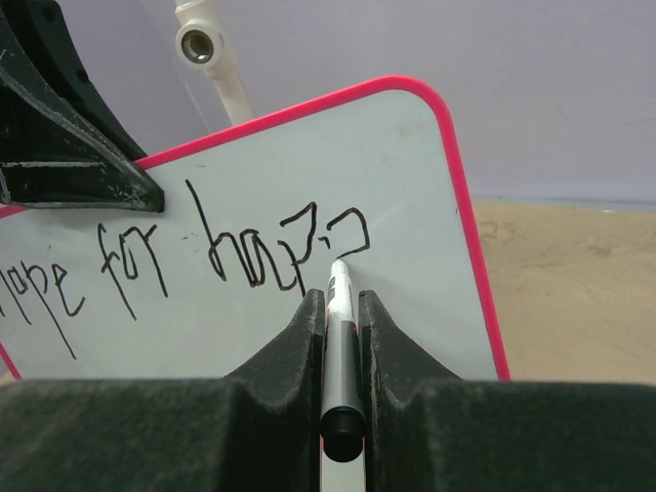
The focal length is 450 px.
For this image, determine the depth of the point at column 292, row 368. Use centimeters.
10 centimeters

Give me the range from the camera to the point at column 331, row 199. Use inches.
8 inches

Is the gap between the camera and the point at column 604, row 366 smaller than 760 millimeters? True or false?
True

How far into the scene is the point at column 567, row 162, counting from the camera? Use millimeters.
524 millimeters

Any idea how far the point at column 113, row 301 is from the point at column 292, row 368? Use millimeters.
229 millimeters

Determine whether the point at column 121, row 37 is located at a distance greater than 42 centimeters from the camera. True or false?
True

